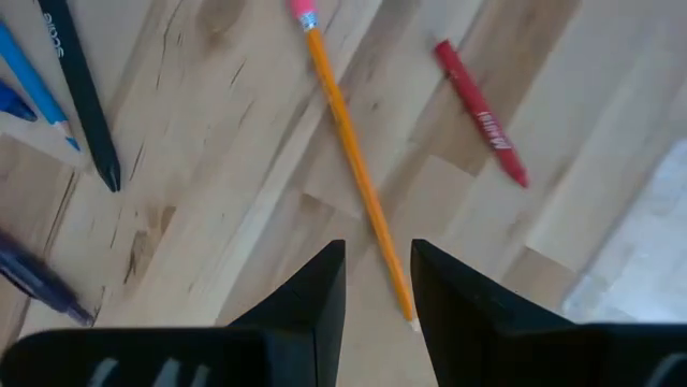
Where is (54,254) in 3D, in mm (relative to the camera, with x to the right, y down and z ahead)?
(-155, 31, 180)

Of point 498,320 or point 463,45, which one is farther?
point 463,45

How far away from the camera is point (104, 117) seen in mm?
169

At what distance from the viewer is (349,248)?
19.1 cm

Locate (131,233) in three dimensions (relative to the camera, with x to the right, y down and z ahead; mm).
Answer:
(-115, 20, 181)

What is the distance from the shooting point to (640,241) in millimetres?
202

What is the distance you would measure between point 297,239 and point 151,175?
0.081 meters

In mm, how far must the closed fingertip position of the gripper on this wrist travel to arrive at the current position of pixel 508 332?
55

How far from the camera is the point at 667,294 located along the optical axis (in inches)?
8.21

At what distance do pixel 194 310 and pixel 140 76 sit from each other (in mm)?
124

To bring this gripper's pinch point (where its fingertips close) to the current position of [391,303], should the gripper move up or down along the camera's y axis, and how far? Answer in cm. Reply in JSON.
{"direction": "down", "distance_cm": 4.3}

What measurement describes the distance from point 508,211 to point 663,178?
9.2 centimetres

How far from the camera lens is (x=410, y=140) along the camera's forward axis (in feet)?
0.602

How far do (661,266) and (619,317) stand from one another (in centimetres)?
3.9

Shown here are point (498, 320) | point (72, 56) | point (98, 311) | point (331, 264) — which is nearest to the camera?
point (498, 320)

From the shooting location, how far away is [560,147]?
0.190 meters

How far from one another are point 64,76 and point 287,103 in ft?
0.340

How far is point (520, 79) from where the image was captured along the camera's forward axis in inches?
7.17

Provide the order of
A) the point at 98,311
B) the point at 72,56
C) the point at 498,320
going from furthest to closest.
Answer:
the point at 98,311, the point at 72,56, the point at 498,320

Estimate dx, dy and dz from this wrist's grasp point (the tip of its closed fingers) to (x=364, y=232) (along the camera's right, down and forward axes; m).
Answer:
(-0.003, 0.002, 0.081)

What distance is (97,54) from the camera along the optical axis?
16.7cm

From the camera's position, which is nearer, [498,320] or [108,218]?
[498,320]

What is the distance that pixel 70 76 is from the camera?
0.162 m

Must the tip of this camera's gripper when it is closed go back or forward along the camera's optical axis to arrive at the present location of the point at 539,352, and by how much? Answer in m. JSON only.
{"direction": "back", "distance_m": 0.062}

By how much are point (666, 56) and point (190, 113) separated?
0.825 feet

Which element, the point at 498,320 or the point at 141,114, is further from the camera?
the point at 141,114

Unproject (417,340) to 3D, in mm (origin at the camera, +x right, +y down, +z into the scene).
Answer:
(39, 84, 203)
